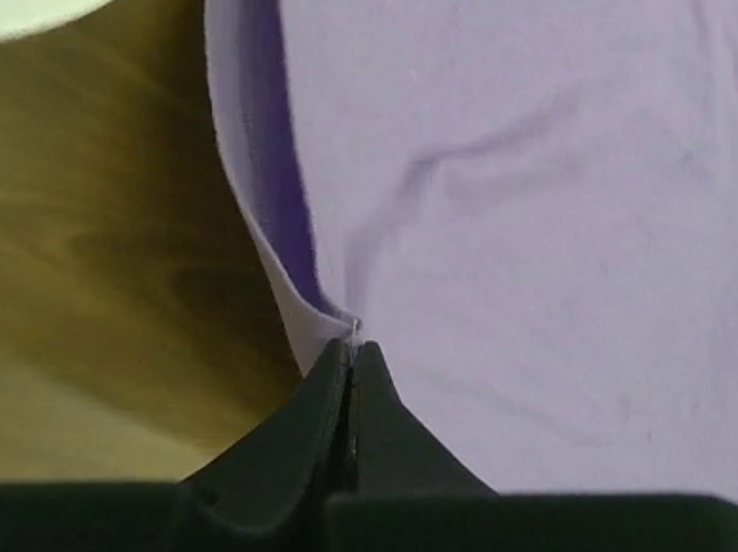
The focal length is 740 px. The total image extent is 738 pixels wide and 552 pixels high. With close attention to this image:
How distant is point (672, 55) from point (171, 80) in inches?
12.94

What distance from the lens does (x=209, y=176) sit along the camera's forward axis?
25.6 centimetres

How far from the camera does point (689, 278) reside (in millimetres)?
469

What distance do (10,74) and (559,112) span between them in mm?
259

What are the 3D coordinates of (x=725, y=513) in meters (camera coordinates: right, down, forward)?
(0.016, 0.011, 0.033)

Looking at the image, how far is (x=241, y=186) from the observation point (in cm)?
25.4

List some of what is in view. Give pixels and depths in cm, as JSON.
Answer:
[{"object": "cloth", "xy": [530, 180], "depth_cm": 36.3}]

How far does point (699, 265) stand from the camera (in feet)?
1.562

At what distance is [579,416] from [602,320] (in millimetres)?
55

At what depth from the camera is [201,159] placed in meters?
0.254

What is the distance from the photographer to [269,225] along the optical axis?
26.6 centimetres

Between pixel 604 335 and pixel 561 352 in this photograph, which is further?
pixel 604 335

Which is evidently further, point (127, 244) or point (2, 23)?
point (127, 244)

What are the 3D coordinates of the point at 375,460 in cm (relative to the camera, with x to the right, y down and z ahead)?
(0.1, 2.1, 8.7)

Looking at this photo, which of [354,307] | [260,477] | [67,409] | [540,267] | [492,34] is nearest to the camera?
[260,477]

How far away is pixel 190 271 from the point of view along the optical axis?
0.253 metres

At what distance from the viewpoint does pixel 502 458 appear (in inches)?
13.89

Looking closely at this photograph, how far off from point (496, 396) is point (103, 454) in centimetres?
18.3
